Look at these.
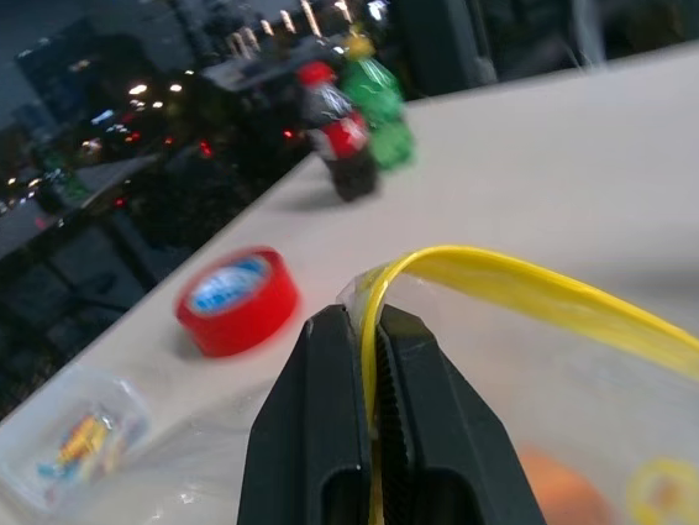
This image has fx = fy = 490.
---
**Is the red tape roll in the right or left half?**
Left

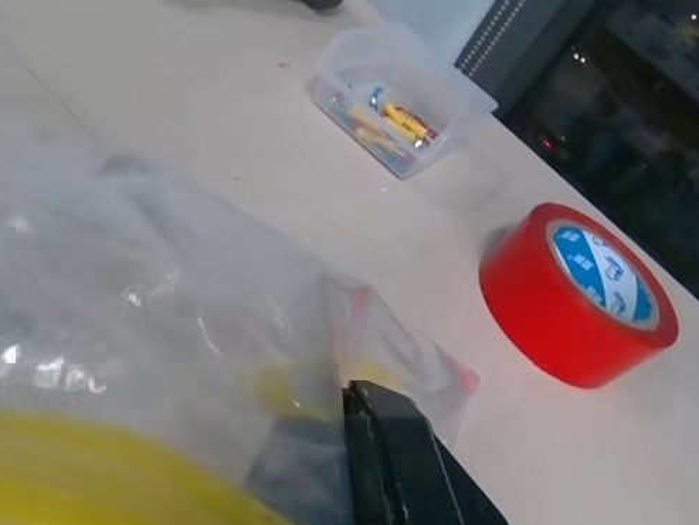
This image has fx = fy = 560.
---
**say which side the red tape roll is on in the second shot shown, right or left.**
Right

